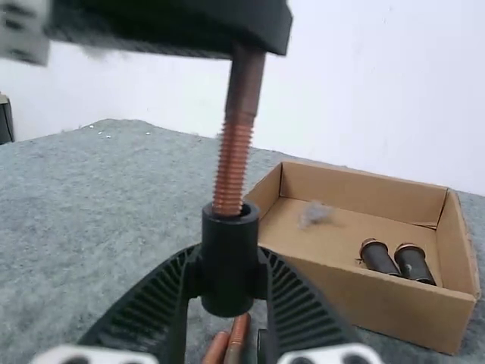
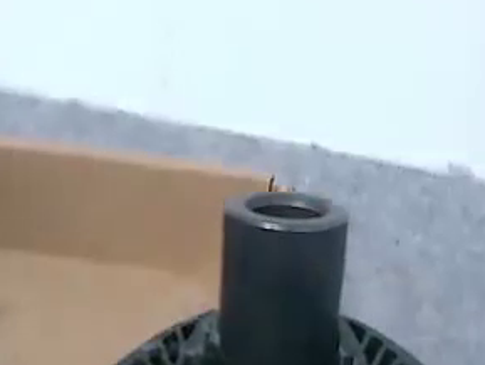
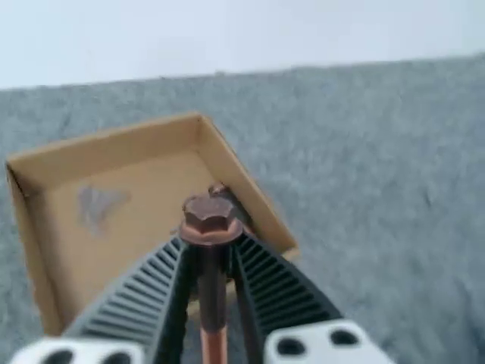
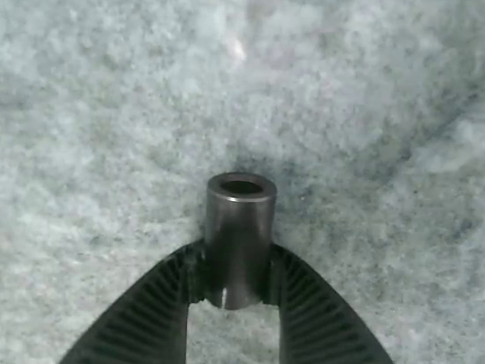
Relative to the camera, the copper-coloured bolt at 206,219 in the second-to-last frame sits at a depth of 4.3 inches.
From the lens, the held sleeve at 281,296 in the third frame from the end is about 4.2 inches away.
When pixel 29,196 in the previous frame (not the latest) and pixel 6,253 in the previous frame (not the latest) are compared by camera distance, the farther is pixel 29,196 in the previous frame (not the latest).
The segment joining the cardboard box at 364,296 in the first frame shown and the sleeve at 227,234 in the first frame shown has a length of 5.1 inches.
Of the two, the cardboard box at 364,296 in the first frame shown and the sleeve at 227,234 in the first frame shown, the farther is the cardboard box.
